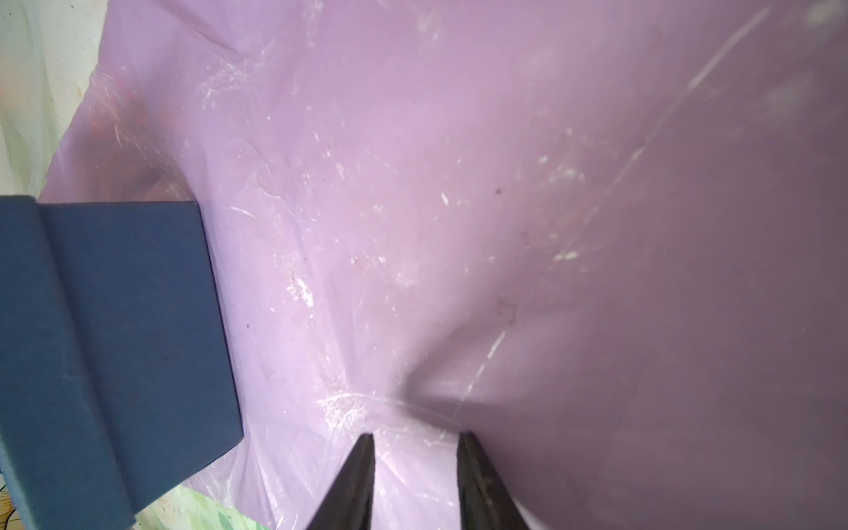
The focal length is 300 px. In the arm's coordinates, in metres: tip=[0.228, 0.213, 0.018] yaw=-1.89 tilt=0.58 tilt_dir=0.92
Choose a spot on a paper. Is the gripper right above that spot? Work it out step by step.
Paper: pixel (458, 206)
Where the gripper would land: (425, 432)
Offset right in the picture: about 0.007 m
Offset up in the picture: about 0.070 m
Picture right, in the arm's axes = (cos(yaw), sin(yaw)) = (cos(-1.89), sin(-1.89)) = (-0.314, -0.949)
Picture up, in the arm's axes = (-sin(yaw), cos(yaw)) = (0.949, -0.314)
Move = offset right * picture right + offset up * picture up = 0.007 * (-0.314, -0.949) + 0.070 * (0.949, -0.314) = (0.064, -0.029) m
New position = tip + move = (0.228, 0.213) + (0.064, -0.029) = (0.292, 0.184) m
Distance to move = sqrt(0.064^2 + (-0.029)^2) = 0.070 m
Lined up (within 0.02 m)? 0.070 >= 0.02, so no
